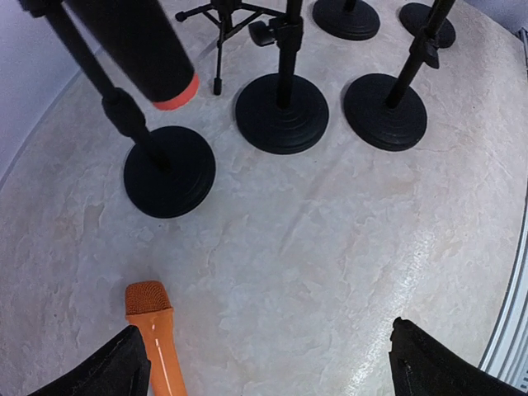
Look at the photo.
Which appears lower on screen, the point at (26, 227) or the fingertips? the fingertips
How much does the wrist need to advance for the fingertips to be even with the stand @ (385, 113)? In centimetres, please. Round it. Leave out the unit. 28
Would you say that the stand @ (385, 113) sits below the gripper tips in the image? no
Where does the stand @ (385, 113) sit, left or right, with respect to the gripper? right
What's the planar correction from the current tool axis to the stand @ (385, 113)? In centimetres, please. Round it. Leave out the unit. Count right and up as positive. 15, 4
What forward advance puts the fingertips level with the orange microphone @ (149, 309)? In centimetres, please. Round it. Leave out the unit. 11
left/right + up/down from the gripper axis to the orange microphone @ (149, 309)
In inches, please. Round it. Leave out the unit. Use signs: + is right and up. -4, -4
